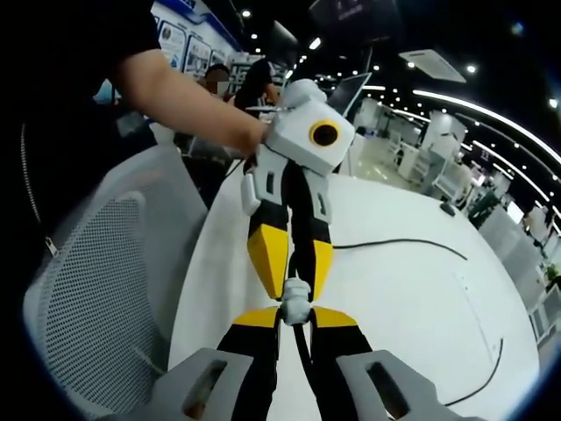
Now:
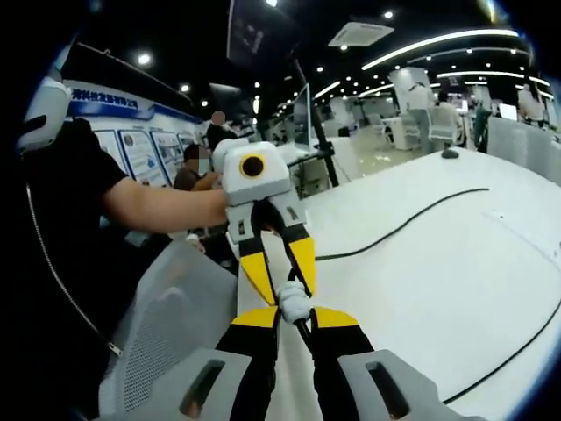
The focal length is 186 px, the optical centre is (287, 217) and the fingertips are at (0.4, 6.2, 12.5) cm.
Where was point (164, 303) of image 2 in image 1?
[121, 205]
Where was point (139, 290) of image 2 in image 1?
[103, 184]
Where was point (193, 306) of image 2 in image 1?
[152, 220]
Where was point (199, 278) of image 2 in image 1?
[171, 194]
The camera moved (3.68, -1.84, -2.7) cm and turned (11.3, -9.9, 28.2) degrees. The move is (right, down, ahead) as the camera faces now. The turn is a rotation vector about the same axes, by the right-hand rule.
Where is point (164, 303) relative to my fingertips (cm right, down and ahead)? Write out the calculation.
In image 1: (121, 205)
Lens distortion: too large to triangulate
Depth ≈ 21.6 cm
Right of the camera ≈ -18.7 cm
Down from the camera ≈ 13.0 cm
Offset = (right, down, depth) − fingertips = (-18.7, 13.0, 21.6) − (0.4, 6.2, 12.5) = (-19.1, 6.8, 9.1) cm
Would the fingertips close on that exact spot? no
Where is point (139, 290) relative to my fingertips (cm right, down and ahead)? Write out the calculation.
In image 1: (103, 184)
Lens distortion: too large to triangulate
Depth ≈ 20.4 cm
Right of the camera ≈ -22.9 cm
Down from the camera ≈ 11.3 cm
Offset = (right, down, depth) − fingertips = (-22.9, 11.3, 20.4) − (0.4, 6.2, 12.5) = (-23.3, 5.1, 7.9) cm
Would the fingertips close on that exact spot? no
